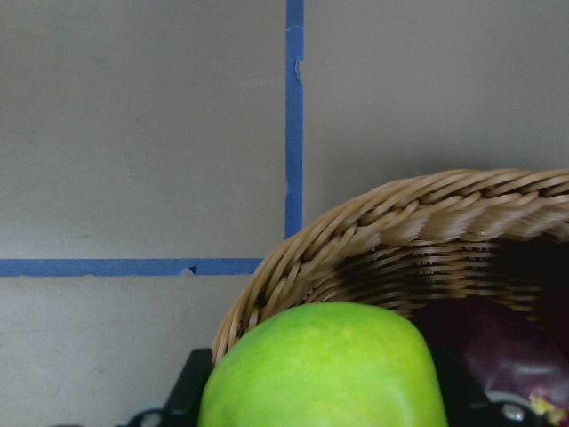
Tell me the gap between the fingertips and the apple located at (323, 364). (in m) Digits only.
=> 0.035
